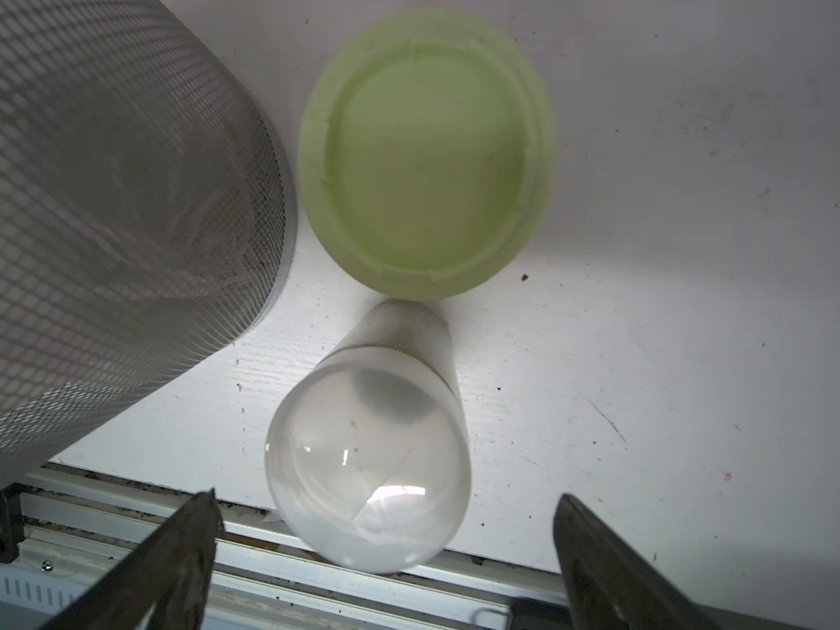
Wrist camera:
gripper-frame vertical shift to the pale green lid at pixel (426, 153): 8.0 cm up
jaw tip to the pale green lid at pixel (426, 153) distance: 10.2 cm
